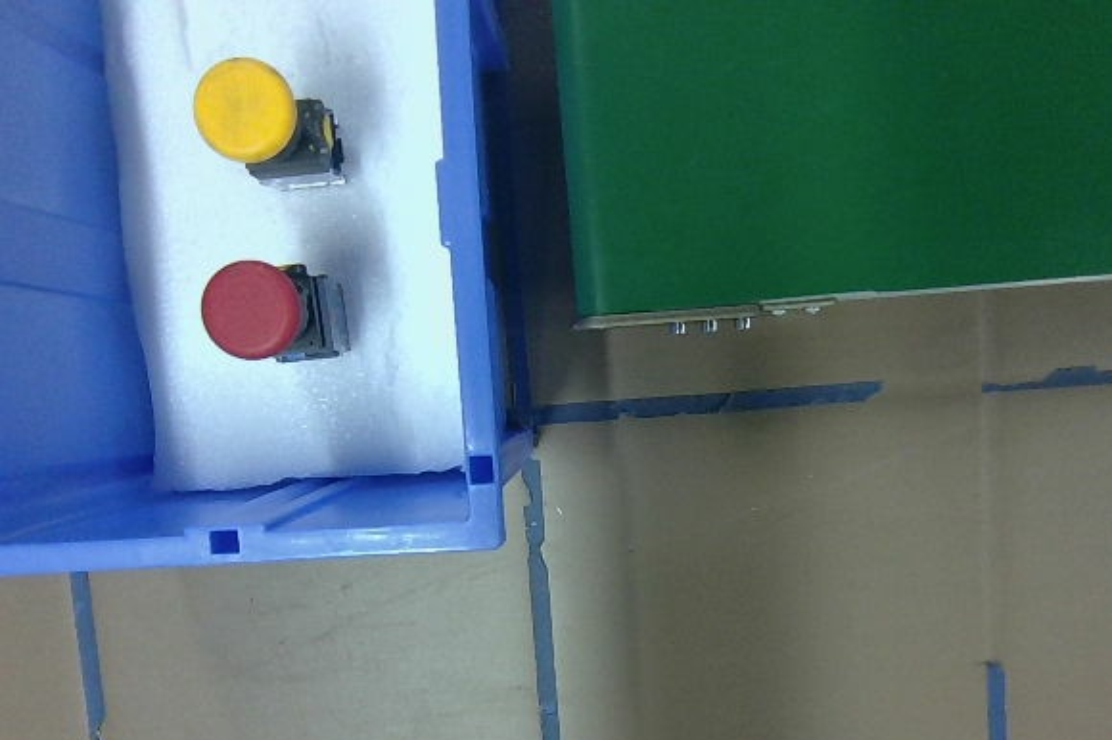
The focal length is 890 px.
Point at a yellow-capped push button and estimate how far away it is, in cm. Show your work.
Location: (244, 106)
Edges: (245, 58), (245, 161)
Size in the image = 161 - 58 = 103 px
Real size ≈ 3.9 cm
Distance from the camera = focal length · real size / size in the image = 890 · 3.9 / 103 = 33.7 cm
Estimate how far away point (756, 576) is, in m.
0.463
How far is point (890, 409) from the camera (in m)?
0.455
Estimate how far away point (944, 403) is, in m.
0.456
